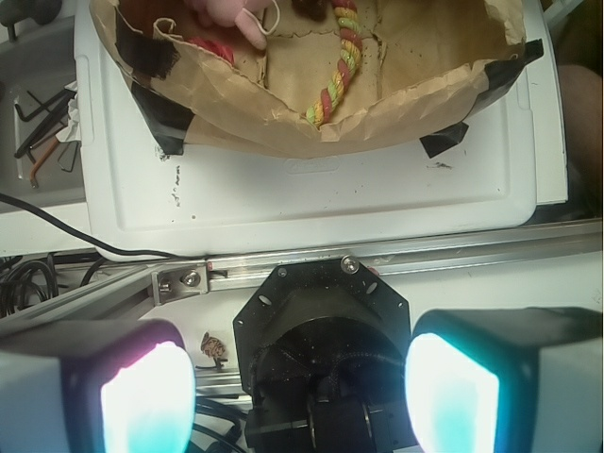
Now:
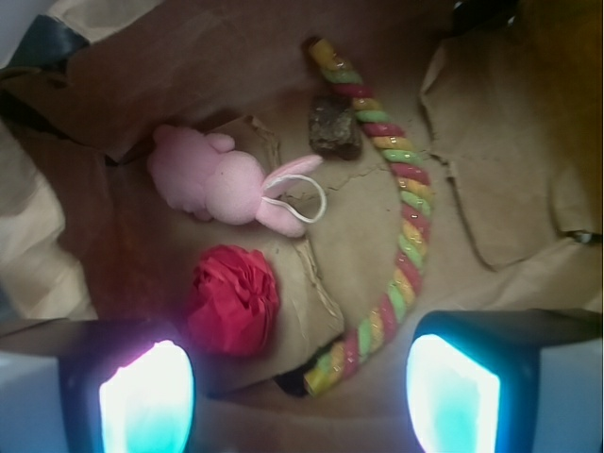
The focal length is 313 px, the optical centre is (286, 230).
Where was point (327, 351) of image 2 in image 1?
hidden
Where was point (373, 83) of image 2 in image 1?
out of view
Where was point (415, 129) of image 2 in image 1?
[369, 15]
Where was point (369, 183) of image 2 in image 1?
[322, 39]
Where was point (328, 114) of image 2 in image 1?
out of view
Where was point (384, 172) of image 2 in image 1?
[336, 36]
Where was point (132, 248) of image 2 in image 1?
[151, 26]
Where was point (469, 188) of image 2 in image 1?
[390, 65]
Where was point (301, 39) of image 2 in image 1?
out of view
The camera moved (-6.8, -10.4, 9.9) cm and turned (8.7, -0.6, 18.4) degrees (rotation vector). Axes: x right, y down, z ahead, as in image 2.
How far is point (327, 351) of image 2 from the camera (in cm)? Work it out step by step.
Same point in image 1: hidden, so can't triangulate
Depth by eye: about 18.1 cm
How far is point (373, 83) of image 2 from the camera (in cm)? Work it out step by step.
Same point in image 1: out of view, so can't triangulate
Depth by eye: about 20.9 cm
